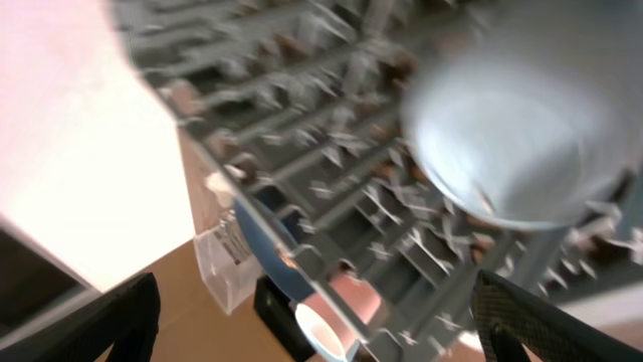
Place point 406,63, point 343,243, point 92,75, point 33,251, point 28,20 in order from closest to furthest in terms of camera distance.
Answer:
point 406,63, point 343,243, point 28,20, point 92,75, point 33,251

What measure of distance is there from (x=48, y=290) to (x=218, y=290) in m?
0.55

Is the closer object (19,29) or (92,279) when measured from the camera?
(19,29)

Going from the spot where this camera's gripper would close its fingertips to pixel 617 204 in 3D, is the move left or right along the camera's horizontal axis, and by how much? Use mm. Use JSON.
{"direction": "right", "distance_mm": 144}

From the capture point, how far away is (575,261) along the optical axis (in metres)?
0.19

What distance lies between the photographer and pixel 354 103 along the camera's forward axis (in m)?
0.27

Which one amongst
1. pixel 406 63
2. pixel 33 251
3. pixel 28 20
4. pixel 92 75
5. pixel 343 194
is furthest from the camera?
pixel 33 251

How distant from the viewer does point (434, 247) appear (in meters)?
0.28

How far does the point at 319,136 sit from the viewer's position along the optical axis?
319 millimetres

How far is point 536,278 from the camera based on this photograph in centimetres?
19.5

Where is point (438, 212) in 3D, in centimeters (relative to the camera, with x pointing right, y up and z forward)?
(9.0, -2.5, 24.5)

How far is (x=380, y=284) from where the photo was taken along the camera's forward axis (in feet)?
0.97

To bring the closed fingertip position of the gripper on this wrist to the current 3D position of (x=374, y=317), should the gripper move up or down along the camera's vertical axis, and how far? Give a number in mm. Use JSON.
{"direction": "down", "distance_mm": 82}

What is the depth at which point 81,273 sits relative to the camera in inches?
36.63

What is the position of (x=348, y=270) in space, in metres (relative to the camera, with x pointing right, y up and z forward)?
(0.027, -0.084, 0.298)

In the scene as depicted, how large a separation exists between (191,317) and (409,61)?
3.831 feet

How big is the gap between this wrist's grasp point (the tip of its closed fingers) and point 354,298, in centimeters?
20.4

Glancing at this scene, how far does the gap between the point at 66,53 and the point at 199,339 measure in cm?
94.9

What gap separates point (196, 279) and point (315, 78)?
3.625ft

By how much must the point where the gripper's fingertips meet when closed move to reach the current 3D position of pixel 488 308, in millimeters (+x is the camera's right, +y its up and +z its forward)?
(46, 0, -8)

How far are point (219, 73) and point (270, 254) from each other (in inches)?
12.20

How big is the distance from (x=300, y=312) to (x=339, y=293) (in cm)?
29.1

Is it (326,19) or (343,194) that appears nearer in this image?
(326,19)

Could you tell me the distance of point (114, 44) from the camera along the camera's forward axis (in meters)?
0.51

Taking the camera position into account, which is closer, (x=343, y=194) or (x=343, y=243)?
(x=343, y=243)

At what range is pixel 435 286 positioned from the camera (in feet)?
0.98

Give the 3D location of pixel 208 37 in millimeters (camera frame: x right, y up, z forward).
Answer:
(-135, 173, 398)
